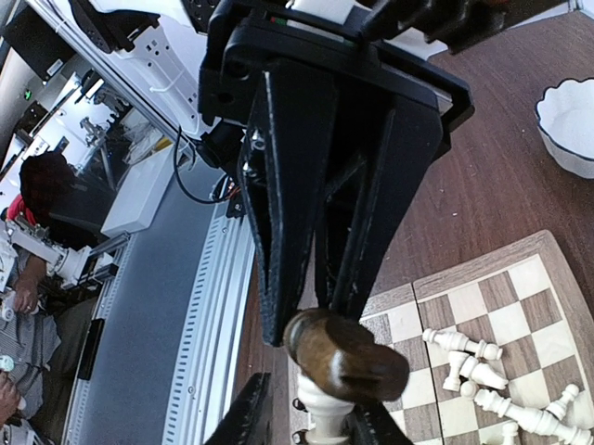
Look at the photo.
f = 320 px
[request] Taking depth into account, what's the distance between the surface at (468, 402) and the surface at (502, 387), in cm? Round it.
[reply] Around 3 centimetres.
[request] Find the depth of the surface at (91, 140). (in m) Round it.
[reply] It's about 3.25 metres away.
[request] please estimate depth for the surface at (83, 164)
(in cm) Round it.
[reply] Close to 304 centimetres.
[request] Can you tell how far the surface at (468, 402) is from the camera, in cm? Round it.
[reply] Somewhere near 19 centimetres.
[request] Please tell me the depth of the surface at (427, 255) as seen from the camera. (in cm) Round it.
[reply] Close to 31 centimetres.
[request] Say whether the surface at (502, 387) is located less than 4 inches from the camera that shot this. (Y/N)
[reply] N
